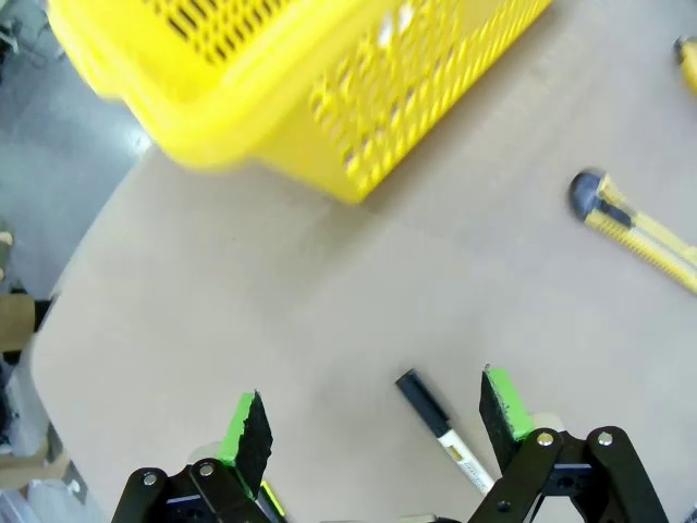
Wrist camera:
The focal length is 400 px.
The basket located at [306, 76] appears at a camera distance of 108 millimeters.
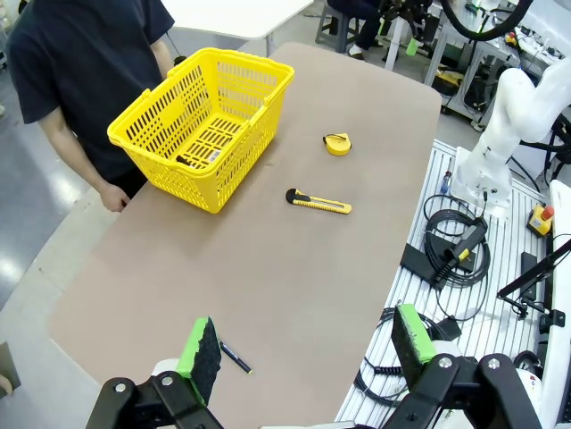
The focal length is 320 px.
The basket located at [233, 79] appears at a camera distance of 736 millimeters.
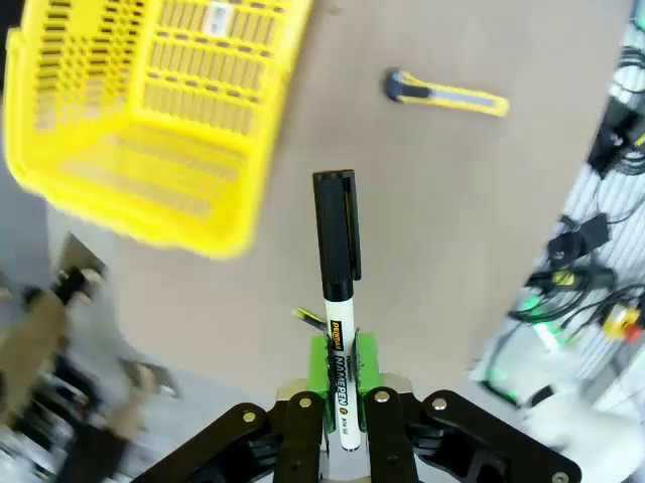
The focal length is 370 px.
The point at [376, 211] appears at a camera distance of 444 millimeters.
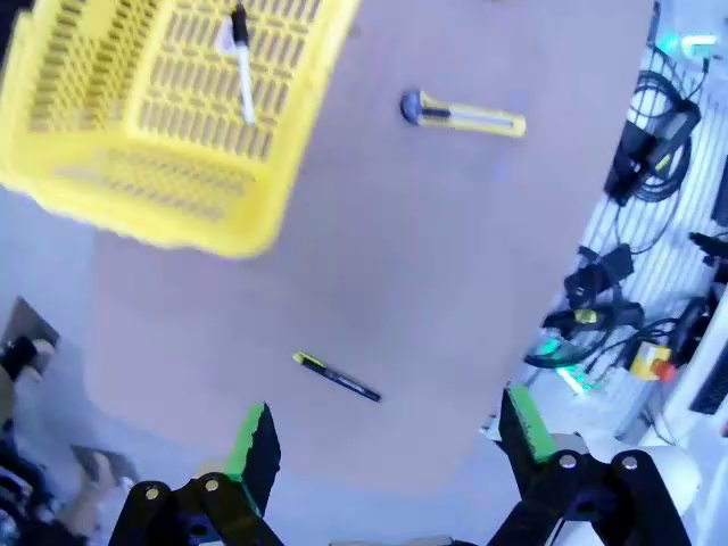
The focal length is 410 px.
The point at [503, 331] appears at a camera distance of 521 millimeters.
